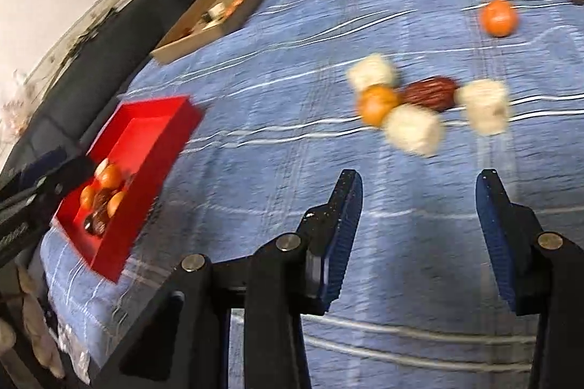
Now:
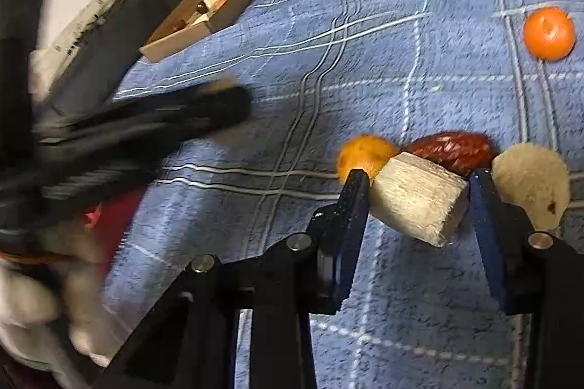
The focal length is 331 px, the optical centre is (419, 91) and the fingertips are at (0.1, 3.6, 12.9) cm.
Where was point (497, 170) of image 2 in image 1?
[462, 94]
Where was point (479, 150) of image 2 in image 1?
[450, 86]
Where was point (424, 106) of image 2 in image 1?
[411, 69]
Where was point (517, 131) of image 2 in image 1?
[476, 78]
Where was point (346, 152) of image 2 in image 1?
[362, 98]
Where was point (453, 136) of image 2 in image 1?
[432, 79]
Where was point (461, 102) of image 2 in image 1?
[437, 65]
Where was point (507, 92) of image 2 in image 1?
[470, 57]
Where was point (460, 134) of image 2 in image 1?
[437, 78]
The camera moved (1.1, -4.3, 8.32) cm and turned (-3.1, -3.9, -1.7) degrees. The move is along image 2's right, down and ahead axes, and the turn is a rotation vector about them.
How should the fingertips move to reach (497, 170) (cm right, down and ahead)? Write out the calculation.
In image 1: (462, 94)
Lens distortion: small
With the camera's turn undone = (462, 94) rotated by (3.1, 3.9, 1.7) degrees = (485, 78)
Shift in y = 78 - 170 = -92 px
Pixels from centre = 78 - 91 = -13 px
Depth = (focal length * move down - pixels from centre * move ahead) / shift = (331 * (-4.3) - (-13) * 8.32) / (-92) = (-1423.3 - (-108.16)) / (-92) = -1315.14 / (-92) = 14.3 cm
Right of the camera: about 3.5 cm
Down from the camera: about 3.5 cm
From the fingertips = (right, down, depth) - fingertips = (3.5, 3.5, 14.3) - (0.1, 3.6, 12.9) = (3.4, -0.1, 1.4) cm
Would the fingertips close on that exact spot? maybe
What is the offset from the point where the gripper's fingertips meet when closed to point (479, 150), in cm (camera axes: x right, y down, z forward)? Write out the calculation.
In image 1: (450, 86)
Lens distortion: small
With the camera's turn undone = (450, 86) rotated by (3.1, 3.9, 1.7) degrees = (473, 69)
Shift in y = 69 - 150 = -81 px
Pixels from centre = 69 - 91 = -22 px
Depth = (focal length * move down - pixels from centre * move ahead) / shift = (331 * (-4.3) - (-22) * 8.32) / (-81) = (-1423.3 - (-183.04)) / (-81) = -1240.26 / (-81) = 15.3 cm
Right of the camera = (x - centre x) * depth / focal length = (479 - 419) * 15.3 / 331 = 2.8 cm
Down from the camera = (y - centre y) * depth / focal length = (150 - 91) * 15.3 / 331 = 2.7 cm
From the fingertips = (right, down, depth) - fingertips = (2.8, 2.7, 15.3) - (0.1, 3.6, 12.9) = (2.7, -0.9, 2.4) cm
Would the fingertips close on that exact spot? no
